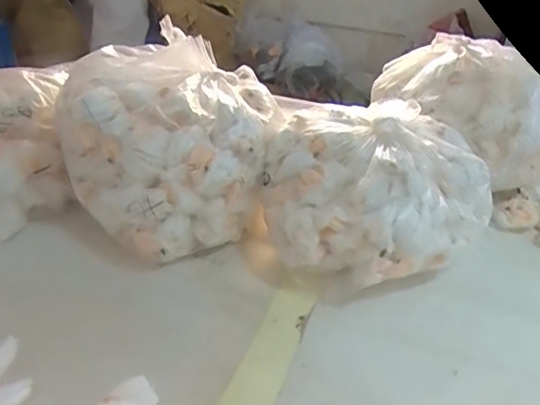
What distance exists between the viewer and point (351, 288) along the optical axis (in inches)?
20.33

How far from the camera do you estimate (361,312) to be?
0.525 meters

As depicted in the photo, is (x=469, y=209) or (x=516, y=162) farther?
(x=516, y=162)

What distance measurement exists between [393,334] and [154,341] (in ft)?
0.785

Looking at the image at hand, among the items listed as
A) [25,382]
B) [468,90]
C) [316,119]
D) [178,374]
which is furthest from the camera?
[468,90]

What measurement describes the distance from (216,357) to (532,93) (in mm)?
549

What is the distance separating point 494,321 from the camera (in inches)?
20.78

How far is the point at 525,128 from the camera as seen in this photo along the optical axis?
2.141 feet

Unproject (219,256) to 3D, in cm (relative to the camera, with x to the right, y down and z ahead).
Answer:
(-6.2, 6.5, 59.5)

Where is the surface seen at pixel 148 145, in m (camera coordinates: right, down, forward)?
(-0.131, -0.061, 0.529)

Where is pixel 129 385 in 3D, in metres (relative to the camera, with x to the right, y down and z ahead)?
(-0.112, 0.145, 0.392)

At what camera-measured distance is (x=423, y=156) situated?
0.557m

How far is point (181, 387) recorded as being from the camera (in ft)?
1.411

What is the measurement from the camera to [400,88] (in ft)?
2.620

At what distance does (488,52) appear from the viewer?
71.5cm

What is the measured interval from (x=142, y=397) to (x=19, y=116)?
0.376 m

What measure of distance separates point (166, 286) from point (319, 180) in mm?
204

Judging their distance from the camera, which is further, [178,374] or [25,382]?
[178,374]

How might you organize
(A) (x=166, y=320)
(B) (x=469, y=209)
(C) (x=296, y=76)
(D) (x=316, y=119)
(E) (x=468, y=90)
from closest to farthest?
1. (A) (x=166, y=320)
2. (B) (x=469, y=209)
3. (D) (x=316, y=119)
4. (E) (x=468, y=90)
5. (C) (x=296, y=76)

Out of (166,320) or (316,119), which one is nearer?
(166,320)

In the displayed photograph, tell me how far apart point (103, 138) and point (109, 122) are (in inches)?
0.79

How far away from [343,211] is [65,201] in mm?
367

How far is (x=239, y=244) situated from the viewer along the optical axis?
0.613 metres
